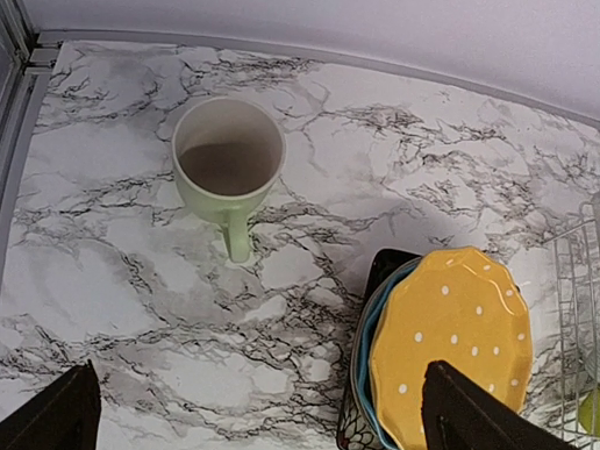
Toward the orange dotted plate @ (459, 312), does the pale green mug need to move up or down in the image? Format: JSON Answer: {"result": "down"}
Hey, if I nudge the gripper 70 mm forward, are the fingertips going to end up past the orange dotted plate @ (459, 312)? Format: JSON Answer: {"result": false}
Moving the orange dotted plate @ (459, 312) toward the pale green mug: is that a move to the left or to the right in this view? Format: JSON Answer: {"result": "left"}
